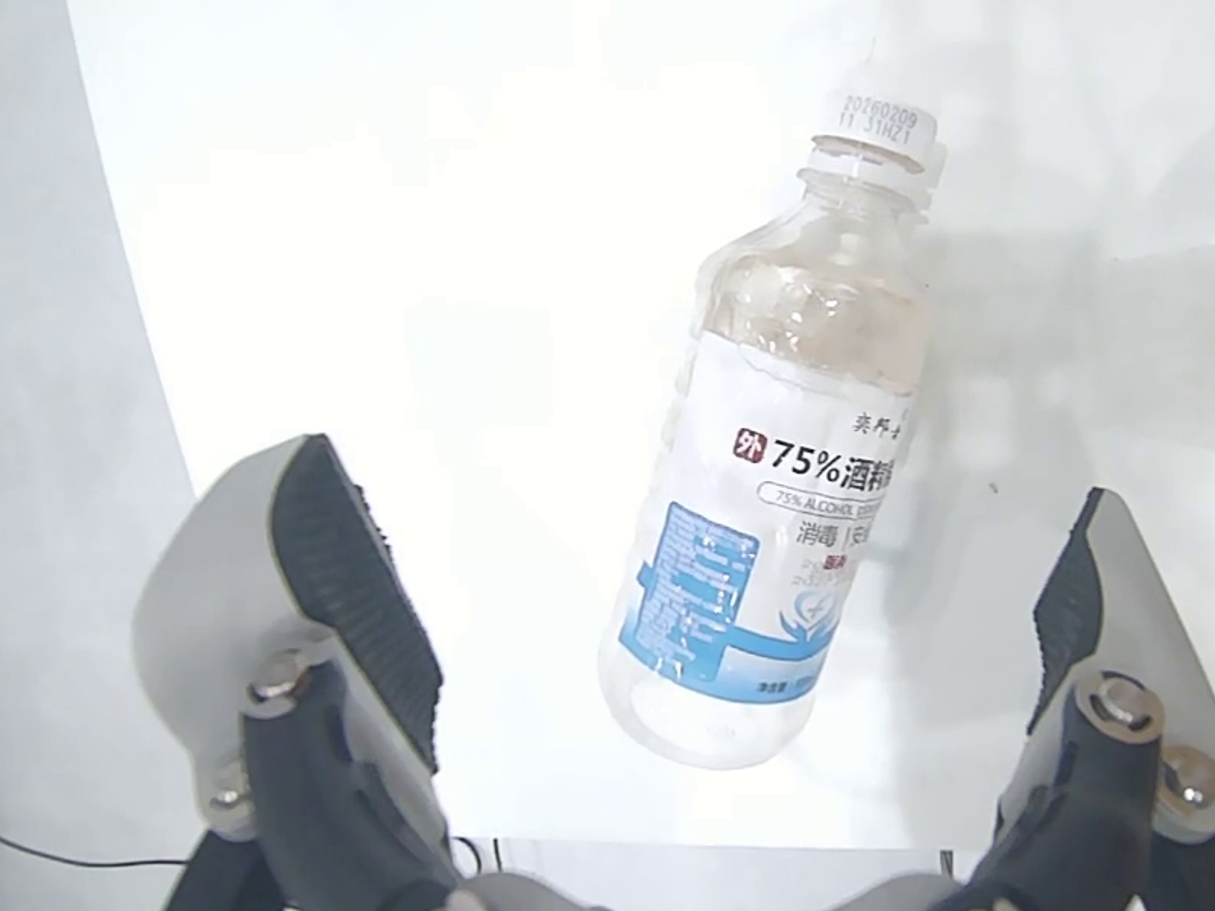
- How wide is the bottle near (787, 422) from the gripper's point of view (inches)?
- ~2.2 in.
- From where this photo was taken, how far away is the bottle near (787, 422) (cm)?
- ~16.9 cm.
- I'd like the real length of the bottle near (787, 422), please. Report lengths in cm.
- ~17.3 cm.
